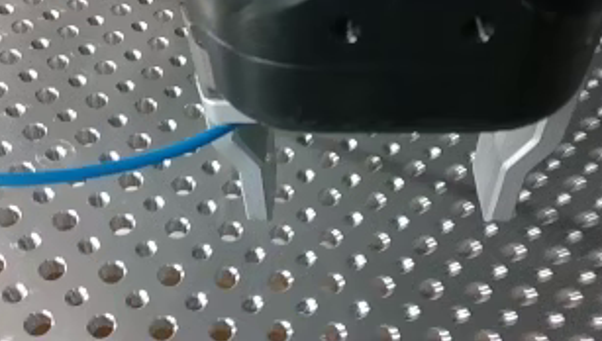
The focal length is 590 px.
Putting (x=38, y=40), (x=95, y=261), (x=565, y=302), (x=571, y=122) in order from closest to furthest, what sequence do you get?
(x=95, y=261)
(x=565, y=302)
(x=38, y=40)
(x=571, y=122)

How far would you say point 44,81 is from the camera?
26.1cm

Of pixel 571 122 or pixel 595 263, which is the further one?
pixel 571 122

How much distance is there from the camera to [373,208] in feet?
0.826

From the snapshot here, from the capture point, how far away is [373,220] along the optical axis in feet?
0.814

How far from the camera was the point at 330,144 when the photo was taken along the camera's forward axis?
0.878 ft

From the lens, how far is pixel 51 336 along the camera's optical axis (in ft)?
0.661

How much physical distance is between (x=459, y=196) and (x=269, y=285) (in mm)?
96

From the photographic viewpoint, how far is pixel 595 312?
0.240 m

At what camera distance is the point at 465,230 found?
0.253m

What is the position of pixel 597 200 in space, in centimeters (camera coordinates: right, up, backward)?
(14.0, -1.4, -27.6)

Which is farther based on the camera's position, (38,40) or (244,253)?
(38,40)

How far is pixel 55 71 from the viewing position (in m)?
0.266

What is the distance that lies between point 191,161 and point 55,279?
0.067 meters

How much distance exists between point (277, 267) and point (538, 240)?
11.6cm

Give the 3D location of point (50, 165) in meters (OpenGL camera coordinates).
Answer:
(-0.097, 0.002, -0.237)

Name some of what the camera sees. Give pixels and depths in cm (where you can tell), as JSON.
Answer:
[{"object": "blue cable", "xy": [57, 179]}, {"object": "table", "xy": [206, 310], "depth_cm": 21.5}]

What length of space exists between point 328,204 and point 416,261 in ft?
0.143
